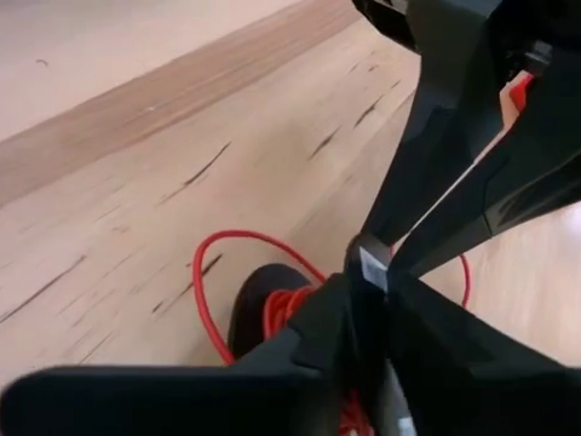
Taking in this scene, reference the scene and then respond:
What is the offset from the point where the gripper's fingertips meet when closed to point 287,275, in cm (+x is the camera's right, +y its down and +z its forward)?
(-2.2, 0.1, 4.0)

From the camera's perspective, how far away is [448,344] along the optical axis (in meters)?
0.062

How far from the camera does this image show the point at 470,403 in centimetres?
5.3

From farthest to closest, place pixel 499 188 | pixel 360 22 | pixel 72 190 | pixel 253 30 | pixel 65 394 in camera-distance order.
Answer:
pixel 360 22, pixel 253 30, pixel 72 190, pixel 499 188, pixel 65 394

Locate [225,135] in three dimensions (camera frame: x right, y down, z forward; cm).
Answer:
(-2.6, -3.4, 16.6)

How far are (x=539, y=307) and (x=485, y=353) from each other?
18.7cm

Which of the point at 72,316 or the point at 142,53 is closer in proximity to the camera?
the point at 72,316

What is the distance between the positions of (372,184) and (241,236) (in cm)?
7.6

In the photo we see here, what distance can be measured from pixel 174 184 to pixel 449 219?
0.096 m

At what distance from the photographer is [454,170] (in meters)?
0.126

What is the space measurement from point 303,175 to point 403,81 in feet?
0.389

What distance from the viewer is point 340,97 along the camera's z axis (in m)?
0.211

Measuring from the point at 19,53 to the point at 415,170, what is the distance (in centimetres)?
14.0

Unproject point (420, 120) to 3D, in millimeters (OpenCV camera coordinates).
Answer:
(39, -29, 115)

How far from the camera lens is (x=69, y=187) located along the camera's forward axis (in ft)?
0.429

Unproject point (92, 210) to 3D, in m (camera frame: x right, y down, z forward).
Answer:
(-0.062, -0.002, 0.131)

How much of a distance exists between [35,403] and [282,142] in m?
0.152

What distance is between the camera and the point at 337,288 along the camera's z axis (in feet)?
0.294

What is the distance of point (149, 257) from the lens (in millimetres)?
131

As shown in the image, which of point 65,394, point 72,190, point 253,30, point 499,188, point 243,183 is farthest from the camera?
point 253,30

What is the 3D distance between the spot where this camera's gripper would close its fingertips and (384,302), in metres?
0.014

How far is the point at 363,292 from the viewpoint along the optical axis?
0.307 ft

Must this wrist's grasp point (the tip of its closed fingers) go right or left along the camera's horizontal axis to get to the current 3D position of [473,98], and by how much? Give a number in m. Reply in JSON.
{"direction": "right", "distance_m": 0.035}

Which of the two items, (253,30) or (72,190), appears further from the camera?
(253,30)

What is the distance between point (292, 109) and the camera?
19.0 centimetres

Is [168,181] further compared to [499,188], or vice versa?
[168,181]

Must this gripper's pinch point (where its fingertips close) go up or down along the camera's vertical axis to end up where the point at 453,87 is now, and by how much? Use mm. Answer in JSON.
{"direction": "up", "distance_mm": 58}
